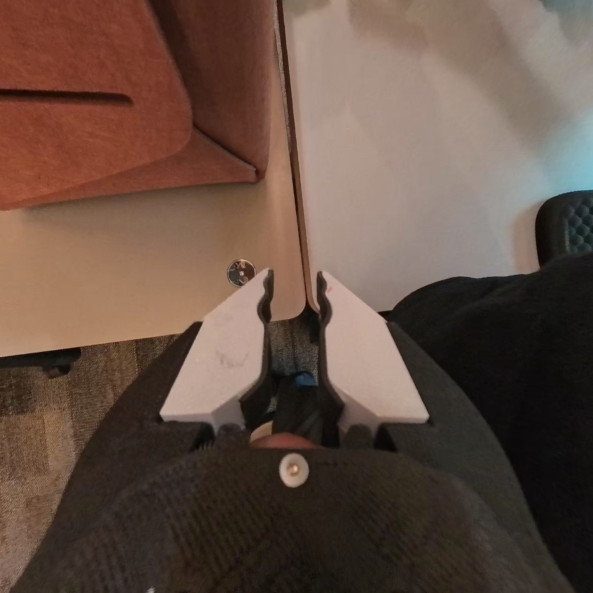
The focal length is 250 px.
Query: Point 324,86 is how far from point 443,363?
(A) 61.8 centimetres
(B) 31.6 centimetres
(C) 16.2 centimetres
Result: (B) 31.6 centimetres
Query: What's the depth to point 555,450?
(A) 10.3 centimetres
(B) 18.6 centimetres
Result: (A) 10.3 centimetres
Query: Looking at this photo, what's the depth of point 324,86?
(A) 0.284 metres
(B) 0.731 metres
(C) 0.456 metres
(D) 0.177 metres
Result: (A) 0.284 metres
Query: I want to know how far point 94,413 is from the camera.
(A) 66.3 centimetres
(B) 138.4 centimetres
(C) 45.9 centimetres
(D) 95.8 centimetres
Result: (D) 95.8 centimetres
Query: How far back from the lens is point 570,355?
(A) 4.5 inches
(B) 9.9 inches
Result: (A) 4.5 inches
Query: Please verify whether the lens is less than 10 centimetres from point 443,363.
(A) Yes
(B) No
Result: (B) No
